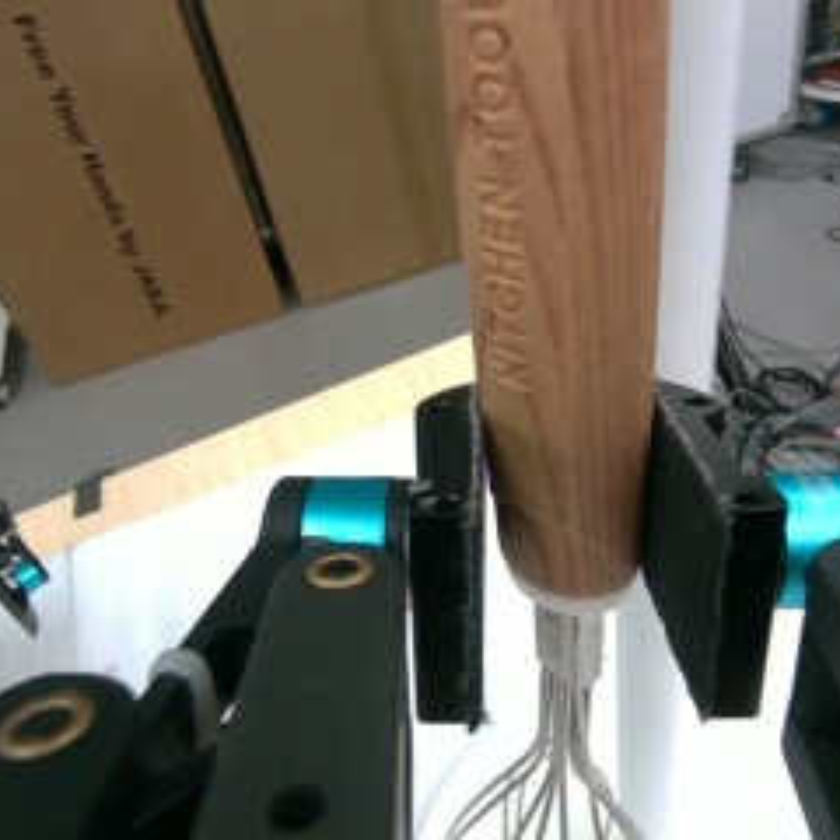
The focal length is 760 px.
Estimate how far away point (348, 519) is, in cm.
8.2
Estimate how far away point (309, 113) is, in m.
1.826
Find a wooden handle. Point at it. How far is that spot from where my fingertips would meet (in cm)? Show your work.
Where the fingertips would meet: at (542, 463), depth ≈ 11.2 cm
Wooden handle: at (558, 61), depth ≈ 7.1 cm
Forward = object depth - fingertip depth = 7.1 - 11.2 = -4.1 cm
Right of the fingertips ≈ -0.2 cm
Down from the fingertips ≈ -4.0 cm
Total distance = √(forward² + right² + down²) = √((-4.1)² + (-0.2)² + (-4.0)²) = 5.7 cm
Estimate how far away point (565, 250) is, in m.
0.078
